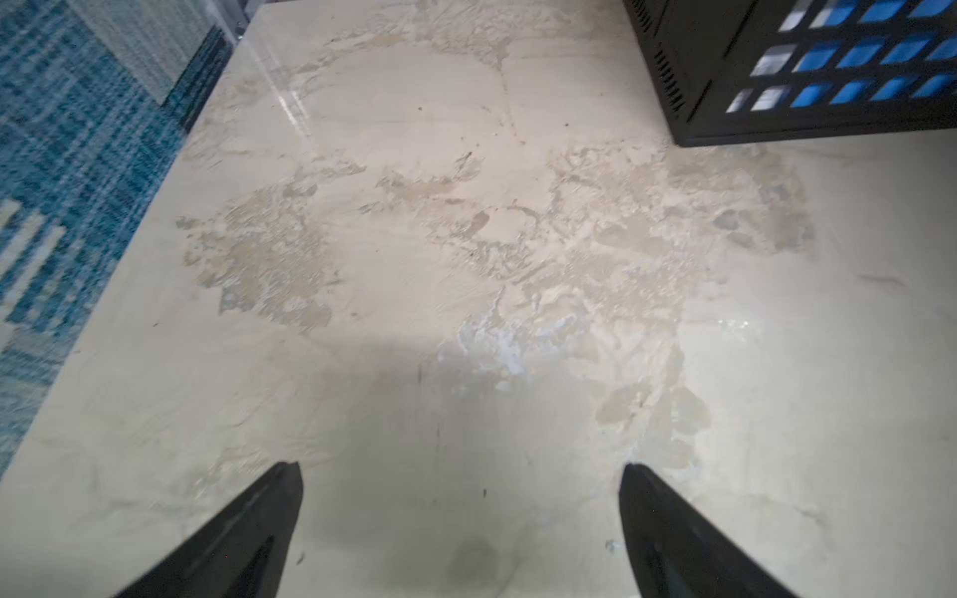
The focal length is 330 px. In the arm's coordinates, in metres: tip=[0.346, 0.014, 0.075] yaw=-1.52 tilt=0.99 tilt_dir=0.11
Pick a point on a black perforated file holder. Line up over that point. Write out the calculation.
Black perforated file holder: pixel (777, 67)
Going straight down, the gripper lands at: (476, 483)
Error right in the image ≈ 0.163 m
Error up in the image ≈ 0.177 m
Image right, in the arm's axes = (cos(yaw), sin(yaw)) = (cos(-1.52), sin(-1.52)) = (0.051, -0.999)
Image up, in the arm's axes = (-sin(yaw), cos(yaw)) = (0.999, 0.051)
Move = error right · image right + error up · image up = 0.163 · (0.051, -0.999) + 0.177 · (0.999, 0.051) = (0.185, -0.154) m
Target = tip + move = (0.346, 0.014) + (0.185, -0.154) = (0.531, -0.140) m
Distance to move = √(0.185² + (-0.154)²) = 0.241 m
Lined up to begin with (within 0.02 m)? 0.241 ≥ 0.02, so no
